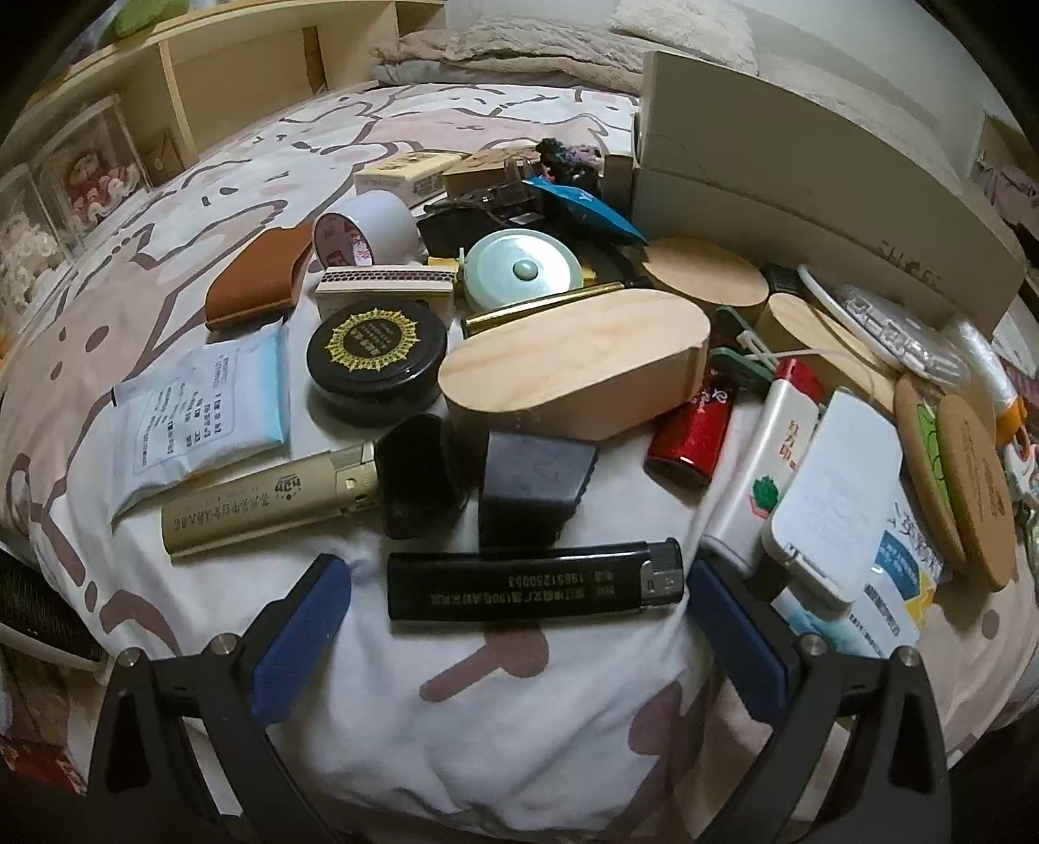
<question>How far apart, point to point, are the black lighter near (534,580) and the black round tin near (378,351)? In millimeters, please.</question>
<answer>Looks like 83 mm.</answer>
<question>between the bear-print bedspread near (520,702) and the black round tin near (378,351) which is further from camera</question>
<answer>I think the black round tin.</answer>
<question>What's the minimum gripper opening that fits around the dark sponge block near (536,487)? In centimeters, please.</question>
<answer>I'd say 2.3 cm.</answer>
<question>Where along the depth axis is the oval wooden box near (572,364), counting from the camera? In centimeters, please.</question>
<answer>The oval wooden box near (572,364) sits about 10.8 cm away.</answer>
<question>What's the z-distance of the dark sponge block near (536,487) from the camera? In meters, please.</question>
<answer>Roughly 0.091 m.</answer>
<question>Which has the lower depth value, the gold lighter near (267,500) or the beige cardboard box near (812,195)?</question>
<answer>The gold lighter is closer.</answer>
